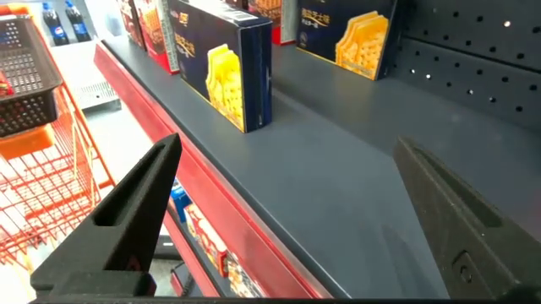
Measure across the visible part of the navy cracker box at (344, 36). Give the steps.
Real size: about 15.9 cm
Edges: (298, 34), (397, 40)
Size in the image = sqrt((397 - 298)^2 + (40 - 34)^2) = 99 px
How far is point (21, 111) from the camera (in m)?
0.476
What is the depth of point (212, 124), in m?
0.308
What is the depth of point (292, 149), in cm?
27.9
